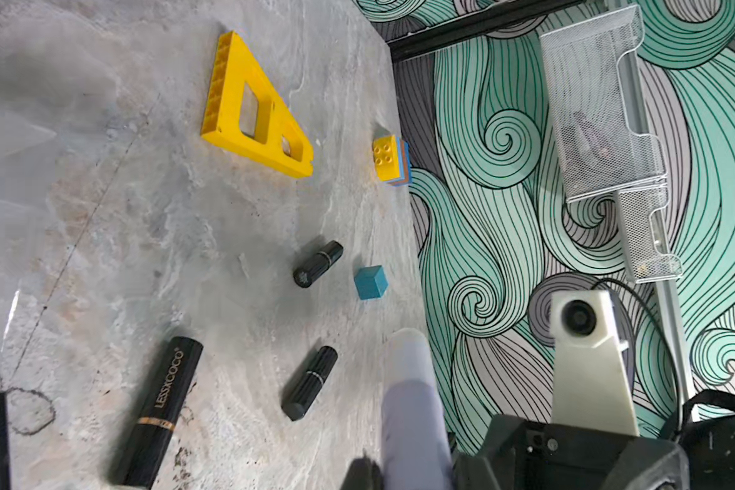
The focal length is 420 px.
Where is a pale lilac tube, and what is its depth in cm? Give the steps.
Pixel: (416, 443)
Edge pixels: (381, 451), (448, 445)
Apparent span = √((448 - 381)² + (451 - 445)²) = 67 px
True span ≈ 1.3 cm
Depth = focal length × true span / apparent span = 420 × 1.3 / 67 = 8.1 cm
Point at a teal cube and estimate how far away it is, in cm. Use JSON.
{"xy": [370, 282], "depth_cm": 52.8}
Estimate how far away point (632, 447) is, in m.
0.221
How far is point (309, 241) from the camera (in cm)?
44.4
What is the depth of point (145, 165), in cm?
27.4
